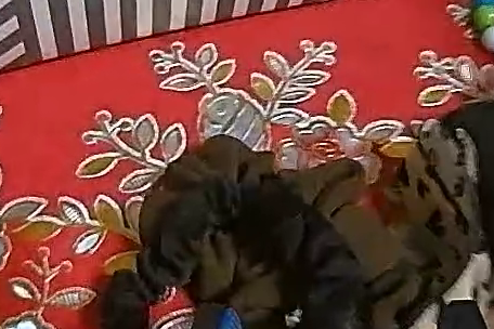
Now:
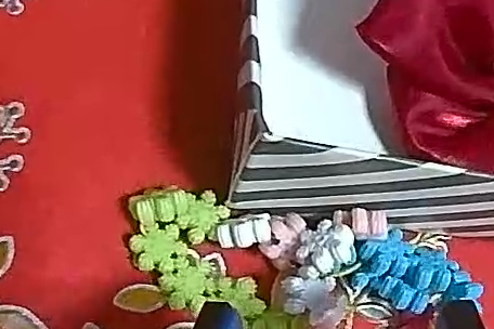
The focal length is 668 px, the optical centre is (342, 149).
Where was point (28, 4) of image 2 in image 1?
out of view
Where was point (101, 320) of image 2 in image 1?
out of view
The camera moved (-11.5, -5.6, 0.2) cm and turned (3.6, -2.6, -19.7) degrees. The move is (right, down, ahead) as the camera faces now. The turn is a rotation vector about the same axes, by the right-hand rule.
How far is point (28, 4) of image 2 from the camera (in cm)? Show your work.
In image 1: out of view, so can't triangulate
Depth ≈ 17.1 cm
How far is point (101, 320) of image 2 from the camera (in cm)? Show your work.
In image 1: out of view, so can't triangulate
Depth ≈ 13.9 cm
